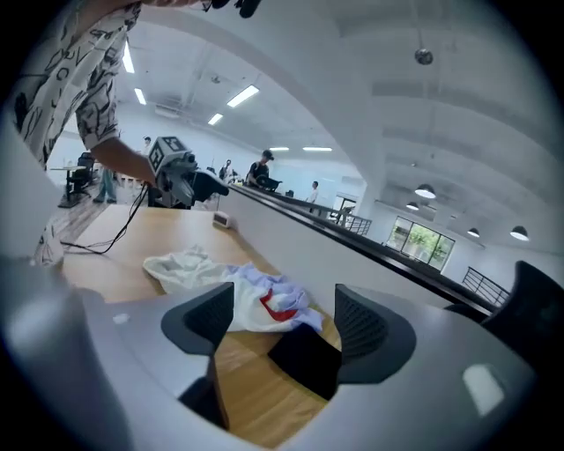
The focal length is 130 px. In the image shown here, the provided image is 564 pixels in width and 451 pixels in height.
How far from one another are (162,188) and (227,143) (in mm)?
6580

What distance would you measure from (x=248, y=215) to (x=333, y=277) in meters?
0.526

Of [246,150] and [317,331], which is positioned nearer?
[317,331]

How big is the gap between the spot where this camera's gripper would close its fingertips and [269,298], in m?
0.303

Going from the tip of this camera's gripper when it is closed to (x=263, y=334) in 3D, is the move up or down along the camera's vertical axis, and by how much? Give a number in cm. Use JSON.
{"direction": "down", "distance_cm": 22.6}

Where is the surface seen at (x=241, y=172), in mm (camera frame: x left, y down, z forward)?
(1948, -2323, 6040)

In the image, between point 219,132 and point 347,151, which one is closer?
point 347,151

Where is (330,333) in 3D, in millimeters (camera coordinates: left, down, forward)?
(-137, 325, 303)

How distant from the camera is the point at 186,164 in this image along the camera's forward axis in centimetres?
25.2

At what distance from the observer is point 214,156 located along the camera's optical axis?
5221mm

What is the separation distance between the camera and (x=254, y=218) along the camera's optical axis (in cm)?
68.3

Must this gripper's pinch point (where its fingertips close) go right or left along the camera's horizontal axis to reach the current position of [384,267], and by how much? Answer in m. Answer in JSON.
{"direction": "right", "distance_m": 0.274}

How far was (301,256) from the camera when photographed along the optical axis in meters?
0.469

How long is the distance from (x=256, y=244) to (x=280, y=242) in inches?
6.90

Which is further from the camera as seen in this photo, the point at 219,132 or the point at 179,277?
the point at 219,132

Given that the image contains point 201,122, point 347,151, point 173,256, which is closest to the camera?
point 173,256

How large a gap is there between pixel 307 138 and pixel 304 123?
101.4 cm

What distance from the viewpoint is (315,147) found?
450.7 centimetres

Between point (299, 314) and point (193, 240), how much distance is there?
0.548 metres

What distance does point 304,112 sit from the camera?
3.253m

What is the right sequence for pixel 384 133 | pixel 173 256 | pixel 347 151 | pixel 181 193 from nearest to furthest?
pixel 181 193
pixel 173 256
pixel 347 151
pixel 384 133

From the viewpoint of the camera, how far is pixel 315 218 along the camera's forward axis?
51.5 cm

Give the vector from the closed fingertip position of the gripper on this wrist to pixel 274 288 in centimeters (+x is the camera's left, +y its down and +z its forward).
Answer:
(1.9, 16.7, 29.6)

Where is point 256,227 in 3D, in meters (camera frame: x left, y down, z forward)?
(0.135, 0.037, 0.670)

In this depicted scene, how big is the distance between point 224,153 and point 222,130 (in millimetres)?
1049

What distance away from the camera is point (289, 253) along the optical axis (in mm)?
510

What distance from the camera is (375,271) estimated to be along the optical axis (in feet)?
0.993
